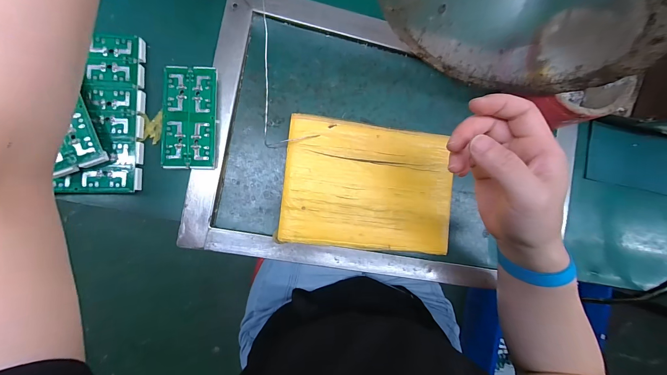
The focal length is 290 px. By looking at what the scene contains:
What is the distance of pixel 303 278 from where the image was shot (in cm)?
46.8

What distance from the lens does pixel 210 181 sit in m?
0.308

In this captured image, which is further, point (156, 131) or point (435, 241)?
point (435, 241)

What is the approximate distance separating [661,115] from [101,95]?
23.87 inches

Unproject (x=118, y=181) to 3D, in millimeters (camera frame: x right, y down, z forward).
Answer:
(-214, -6, 283)

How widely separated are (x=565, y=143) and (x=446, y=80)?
7.14 inches

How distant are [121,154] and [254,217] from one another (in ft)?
0.473

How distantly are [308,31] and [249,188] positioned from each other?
0.195 meters

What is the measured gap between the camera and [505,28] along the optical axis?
30.9 centimetres

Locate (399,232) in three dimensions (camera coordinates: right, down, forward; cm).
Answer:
(7.5, 5.1, 32.5)

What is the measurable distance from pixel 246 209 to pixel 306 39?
0.208m

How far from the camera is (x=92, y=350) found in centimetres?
93.2

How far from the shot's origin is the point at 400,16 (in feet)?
0.959

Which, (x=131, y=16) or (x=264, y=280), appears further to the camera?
(x=264, y=280)

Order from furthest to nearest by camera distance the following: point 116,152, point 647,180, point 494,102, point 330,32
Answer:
point 647,180, point 330,32, point 116,152, point 494,102

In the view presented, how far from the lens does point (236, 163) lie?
1.040 feet

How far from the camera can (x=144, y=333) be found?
3.280ft

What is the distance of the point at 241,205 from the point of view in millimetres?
316

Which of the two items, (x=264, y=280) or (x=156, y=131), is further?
(x=264, y=280)

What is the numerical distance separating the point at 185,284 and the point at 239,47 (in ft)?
3.252

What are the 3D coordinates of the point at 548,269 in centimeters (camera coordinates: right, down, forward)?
(17.9, 6.9, 23.7)

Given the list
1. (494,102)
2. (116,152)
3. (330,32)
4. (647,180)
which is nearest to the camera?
(494,102)

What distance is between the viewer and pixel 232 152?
1.037 feet
